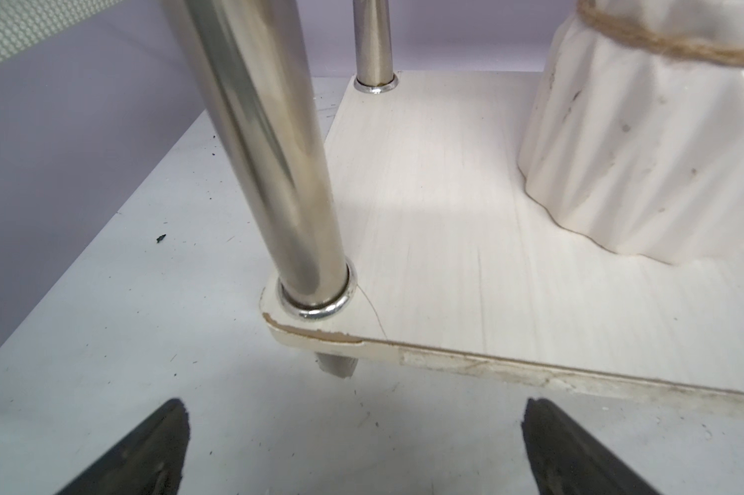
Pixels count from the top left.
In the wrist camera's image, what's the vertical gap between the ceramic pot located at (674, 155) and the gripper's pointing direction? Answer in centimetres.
6.1 cm up

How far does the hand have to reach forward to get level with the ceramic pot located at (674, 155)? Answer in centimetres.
Roughly 3.8 cm

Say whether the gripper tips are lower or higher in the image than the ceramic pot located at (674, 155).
Lower

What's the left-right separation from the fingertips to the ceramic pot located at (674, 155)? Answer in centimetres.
9.4 cm to the right

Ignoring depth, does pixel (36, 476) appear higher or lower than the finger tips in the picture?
Lower

